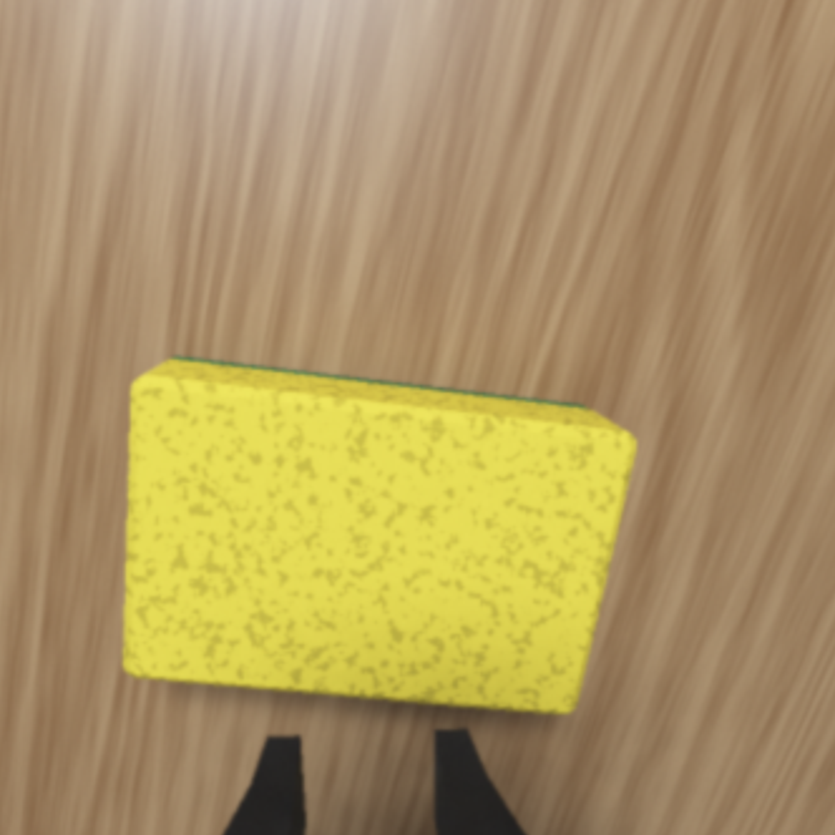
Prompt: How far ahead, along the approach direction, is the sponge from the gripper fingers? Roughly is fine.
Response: 3 in.

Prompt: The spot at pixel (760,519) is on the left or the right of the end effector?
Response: Right.

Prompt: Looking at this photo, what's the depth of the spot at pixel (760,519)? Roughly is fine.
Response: 9 in.

